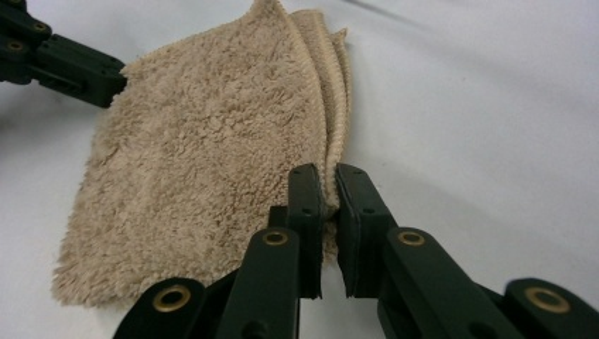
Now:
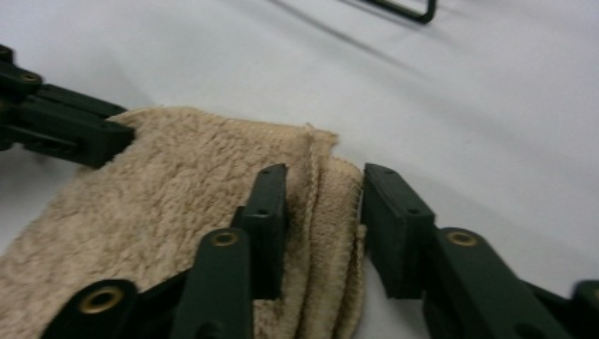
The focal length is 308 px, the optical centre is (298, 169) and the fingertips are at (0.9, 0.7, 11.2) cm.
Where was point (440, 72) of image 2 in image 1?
[439, 23]
